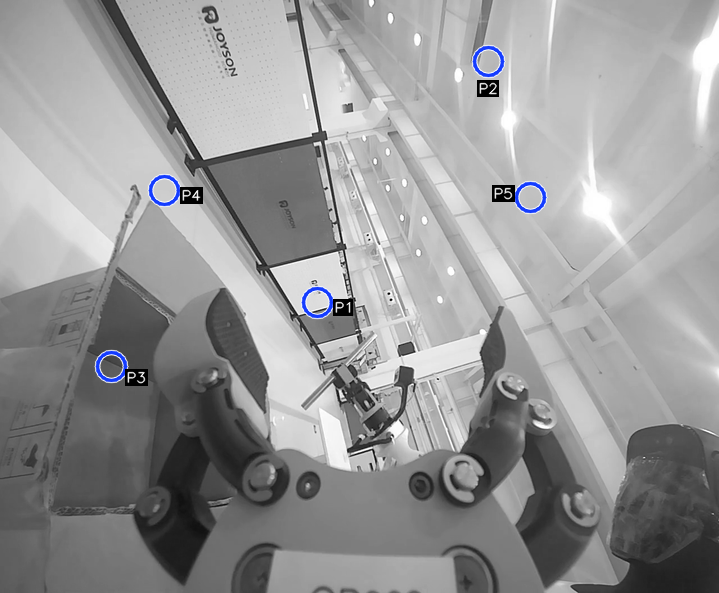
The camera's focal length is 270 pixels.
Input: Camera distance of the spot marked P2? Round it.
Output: 464 centimetres
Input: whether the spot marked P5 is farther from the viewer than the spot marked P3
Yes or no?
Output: yes
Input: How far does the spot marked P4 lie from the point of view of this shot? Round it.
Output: 176 centimetres
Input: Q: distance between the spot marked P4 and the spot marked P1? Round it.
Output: 278 centimetres
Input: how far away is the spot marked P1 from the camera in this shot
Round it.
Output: 434 centimetres
